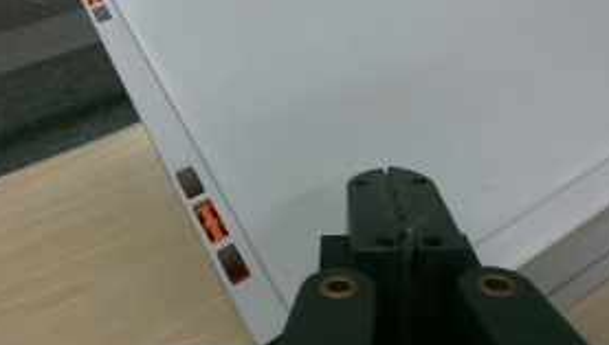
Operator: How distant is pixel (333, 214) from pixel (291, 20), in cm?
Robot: 8.1 cm
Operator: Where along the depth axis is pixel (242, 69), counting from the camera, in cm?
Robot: 14.1 cm
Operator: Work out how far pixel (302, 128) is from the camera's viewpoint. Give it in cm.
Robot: 12.1 cm
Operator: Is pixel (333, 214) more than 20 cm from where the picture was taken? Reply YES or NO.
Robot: NO
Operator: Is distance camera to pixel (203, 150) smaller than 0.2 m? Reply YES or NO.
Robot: YES
